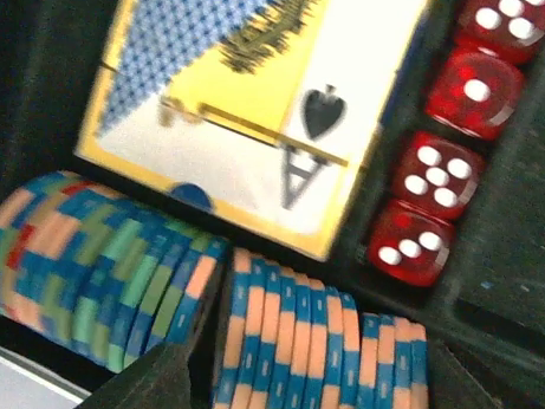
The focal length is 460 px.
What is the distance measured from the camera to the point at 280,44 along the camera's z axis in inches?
3.87

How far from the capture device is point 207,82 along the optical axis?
0.340 ft

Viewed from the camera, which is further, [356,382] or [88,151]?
[88,151]

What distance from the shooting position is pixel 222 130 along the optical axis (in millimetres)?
104

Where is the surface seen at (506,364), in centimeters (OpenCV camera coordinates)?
(5.4, 3.7, 10.4)

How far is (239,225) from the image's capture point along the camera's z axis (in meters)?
0.107

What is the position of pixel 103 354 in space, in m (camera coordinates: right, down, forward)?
(-0.037, 0.033, 0.103)

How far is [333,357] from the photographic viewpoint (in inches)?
3.62

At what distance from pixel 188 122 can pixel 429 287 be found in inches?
2.65

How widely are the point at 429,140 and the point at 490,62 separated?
20mm

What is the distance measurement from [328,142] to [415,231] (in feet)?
0.094

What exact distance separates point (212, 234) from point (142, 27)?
5.0cm

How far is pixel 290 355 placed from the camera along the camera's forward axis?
0.093 m

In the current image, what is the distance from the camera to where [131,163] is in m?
0.111

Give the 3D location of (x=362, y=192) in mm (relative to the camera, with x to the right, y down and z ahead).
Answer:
(21, -3, 107)

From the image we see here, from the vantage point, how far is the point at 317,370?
9.1 cm

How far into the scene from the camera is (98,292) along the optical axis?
0.334 ft

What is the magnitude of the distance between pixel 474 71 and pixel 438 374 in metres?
0.063

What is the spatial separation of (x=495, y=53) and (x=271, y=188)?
0.056 meters
